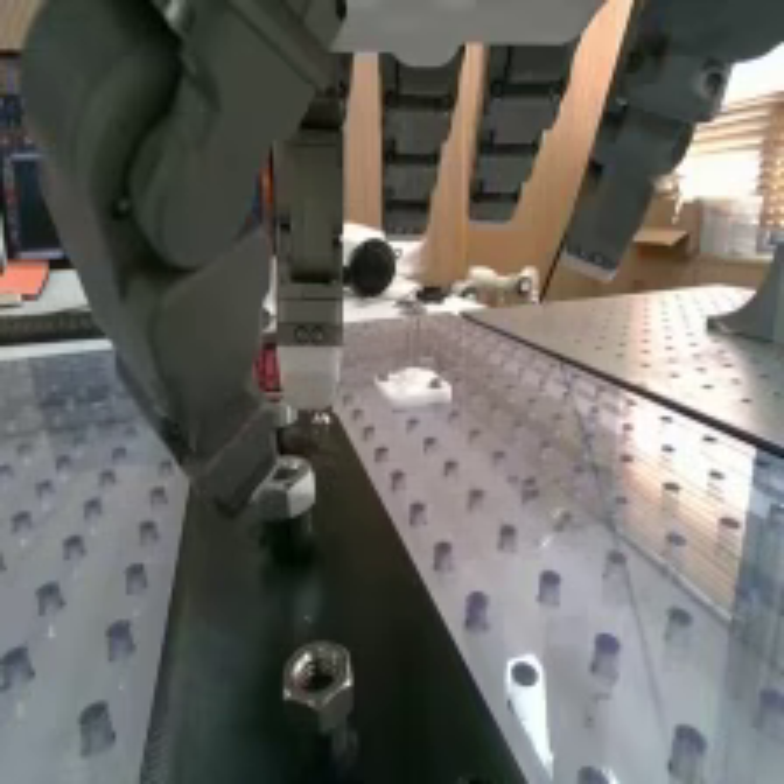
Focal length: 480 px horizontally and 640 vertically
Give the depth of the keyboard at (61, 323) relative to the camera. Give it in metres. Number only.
0.854

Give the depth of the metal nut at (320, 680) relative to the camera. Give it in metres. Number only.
0.094

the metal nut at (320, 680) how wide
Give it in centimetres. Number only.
1.2

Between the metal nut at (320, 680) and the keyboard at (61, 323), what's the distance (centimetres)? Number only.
97.0

